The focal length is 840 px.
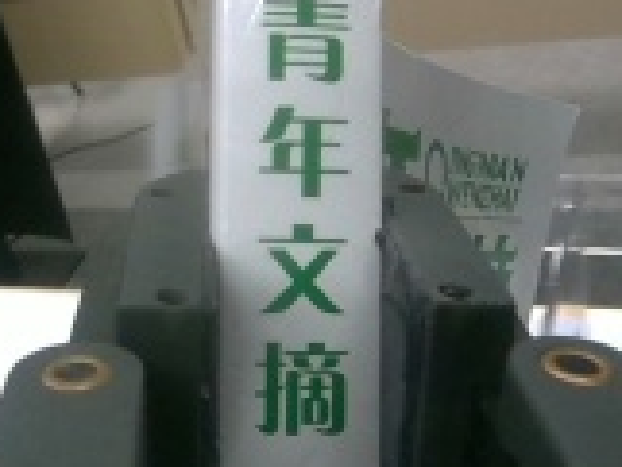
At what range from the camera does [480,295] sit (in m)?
0.08

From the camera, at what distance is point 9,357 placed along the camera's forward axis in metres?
0.57

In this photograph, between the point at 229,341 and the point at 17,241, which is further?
the point at 17,241

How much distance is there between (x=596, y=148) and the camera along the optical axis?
1.84 metres

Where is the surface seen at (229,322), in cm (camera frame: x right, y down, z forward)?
(-0.9, 0.9, 8.7)

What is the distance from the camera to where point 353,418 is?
8.9 centimetres

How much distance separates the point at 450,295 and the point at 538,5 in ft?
5.07

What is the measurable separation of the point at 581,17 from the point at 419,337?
1.56 meters

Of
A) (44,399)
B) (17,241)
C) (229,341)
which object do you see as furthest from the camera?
(17,241)

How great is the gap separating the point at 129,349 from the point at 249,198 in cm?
2.2

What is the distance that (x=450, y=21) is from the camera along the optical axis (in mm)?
1575

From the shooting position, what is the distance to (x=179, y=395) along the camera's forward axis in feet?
0.25

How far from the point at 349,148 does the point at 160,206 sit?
0.072 feet

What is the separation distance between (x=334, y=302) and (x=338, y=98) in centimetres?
2.1

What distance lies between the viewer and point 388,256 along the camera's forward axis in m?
0.09

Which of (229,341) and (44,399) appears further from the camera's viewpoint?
(229,341)

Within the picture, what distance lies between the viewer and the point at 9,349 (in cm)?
57.8

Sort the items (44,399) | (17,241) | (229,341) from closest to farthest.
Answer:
(44,399), (229,341), (17,241)

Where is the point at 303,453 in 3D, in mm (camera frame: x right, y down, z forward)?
(-1, 22, 88)

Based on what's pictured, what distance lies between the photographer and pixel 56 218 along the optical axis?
1.67 meters

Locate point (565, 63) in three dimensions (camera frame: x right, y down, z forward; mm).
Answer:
(635, -432, 2190)

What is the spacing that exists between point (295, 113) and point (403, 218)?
0.02 m
